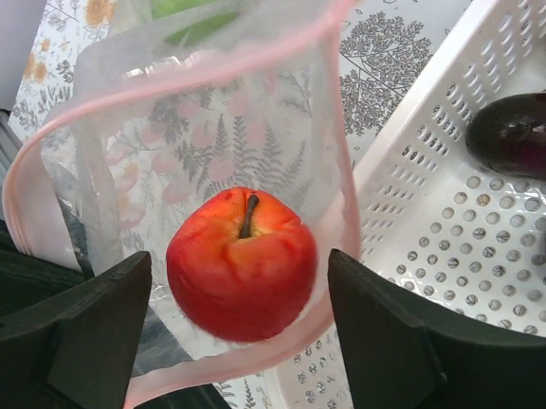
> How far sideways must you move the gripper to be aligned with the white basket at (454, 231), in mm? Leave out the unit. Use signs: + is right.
136
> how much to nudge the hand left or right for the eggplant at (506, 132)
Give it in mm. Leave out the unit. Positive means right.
134
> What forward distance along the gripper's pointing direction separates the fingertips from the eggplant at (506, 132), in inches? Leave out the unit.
2.7
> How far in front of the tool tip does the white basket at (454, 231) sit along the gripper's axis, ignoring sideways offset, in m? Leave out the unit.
0.062
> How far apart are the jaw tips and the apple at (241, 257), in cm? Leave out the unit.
1.7
